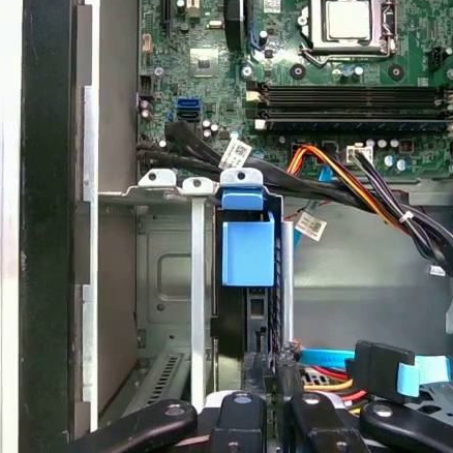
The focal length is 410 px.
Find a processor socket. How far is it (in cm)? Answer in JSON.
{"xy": [341, 23], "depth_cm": 30.6}
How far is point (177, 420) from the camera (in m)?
0.100
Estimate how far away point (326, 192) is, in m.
0.255
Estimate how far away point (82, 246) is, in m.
0.153
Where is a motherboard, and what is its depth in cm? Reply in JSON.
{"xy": [279, 54], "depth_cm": 30.9}
